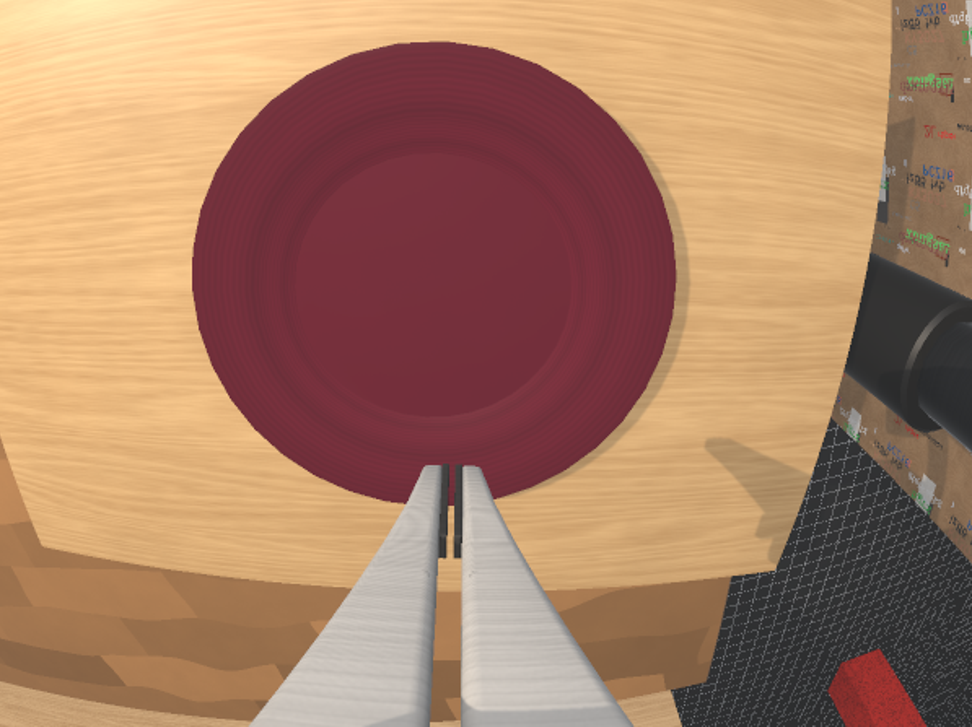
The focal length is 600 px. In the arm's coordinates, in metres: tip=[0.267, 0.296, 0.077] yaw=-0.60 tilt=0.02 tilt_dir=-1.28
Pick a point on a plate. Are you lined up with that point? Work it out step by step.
Plate: at (433, 270)
Where the gripper would land: (451, 281)
Offset right in the picture ~ -0.008 m
Offset up in the picture ~ 0.005 m
Picture right, in the arm's axes = (cos(yaw), sin(yaw)) = (cos(-0.60), sin(-0.60)) = (0.825, -0.565)
Picture up, in the arm's axes = (-sin(yaw), cos(yaw)) = (0.565, 0.825)
Move = offset right * picture right + offset up * picture up = -0.008 * (0.825, -0.565) + 0.005 * (0.565, 0.825) = (-0.004, 0.009) m
New position = tip + move = (0.267, 0.296) + (-0.004, 0.009) = (0.263, 0.305) m
Distance to move = sqrt((-0.004)**2 + 0.009**2) = 0.010 m
Lined up (within 0.02 m)? 0.010 < 0.02, so yes
